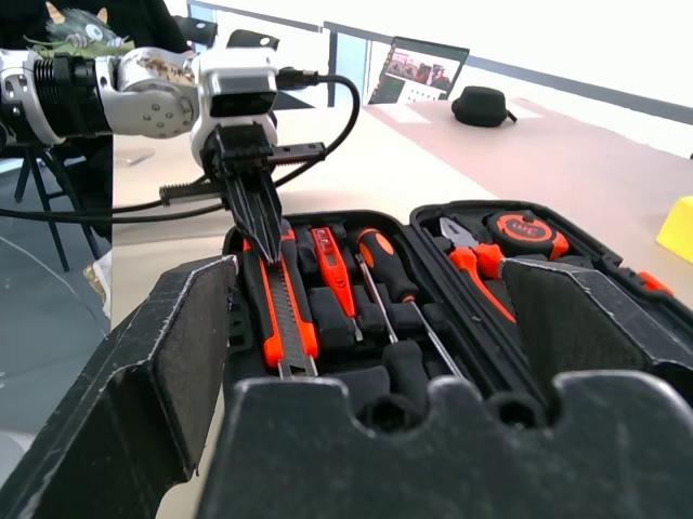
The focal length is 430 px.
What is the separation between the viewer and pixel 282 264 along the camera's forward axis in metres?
0.278

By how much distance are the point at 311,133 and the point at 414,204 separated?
24.9 centimetres

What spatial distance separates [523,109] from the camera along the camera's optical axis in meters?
0.804

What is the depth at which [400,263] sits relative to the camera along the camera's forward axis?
30.6 cm

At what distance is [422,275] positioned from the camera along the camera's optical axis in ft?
0.971

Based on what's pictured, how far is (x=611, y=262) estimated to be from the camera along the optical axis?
315 mm

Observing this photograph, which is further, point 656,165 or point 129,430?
point 656,165

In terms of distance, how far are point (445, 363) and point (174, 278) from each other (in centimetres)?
19.1

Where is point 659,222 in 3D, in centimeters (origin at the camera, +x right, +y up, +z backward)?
(33.0, 3.3, -44.5)

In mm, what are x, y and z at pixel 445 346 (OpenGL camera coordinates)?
(60, -54, -252)

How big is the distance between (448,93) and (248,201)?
84.9 centimetres

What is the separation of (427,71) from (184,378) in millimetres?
1105

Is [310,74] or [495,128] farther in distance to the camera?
[495,128]

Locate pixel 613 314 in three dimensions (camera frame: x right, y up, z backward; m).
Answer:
(0.042, -0.009, -0.066)

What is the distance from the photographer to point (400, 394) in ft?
0.710

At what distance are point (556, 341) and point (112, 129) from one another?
354 mm

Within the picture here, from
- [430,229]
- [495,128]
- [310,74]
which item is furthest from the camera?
[495,128]

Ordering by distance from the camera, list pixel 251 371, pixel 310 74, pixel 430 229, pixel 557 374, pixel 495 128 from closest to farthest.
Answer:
pixel 557 374 < pixel 251 371 < pixel 310 74 < pixel 430 229 < pixel 495 128

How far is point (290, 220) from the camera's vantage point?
338 millimetres

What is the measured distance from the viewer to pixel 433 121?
2.334 ft

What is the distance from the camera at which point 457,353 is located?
24.7 centimetres

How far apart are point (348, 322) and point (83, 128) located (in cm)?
25.3
